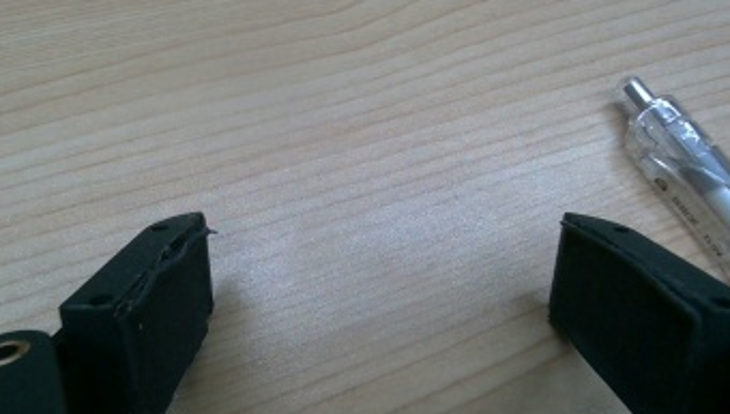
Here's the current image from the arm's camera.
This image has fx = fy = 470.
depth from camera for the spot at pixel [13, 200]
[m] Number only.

0.110

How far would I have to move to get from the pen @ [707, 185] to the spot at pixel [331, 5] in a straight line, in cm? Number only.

11.6

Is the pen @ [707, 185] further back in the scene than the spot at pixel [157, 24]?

No

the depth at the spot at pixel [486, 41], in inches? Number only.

5.8

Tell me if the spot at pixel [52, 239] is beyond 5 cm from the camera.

Yes

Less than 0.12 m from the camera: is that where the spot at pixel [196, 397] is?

Yes

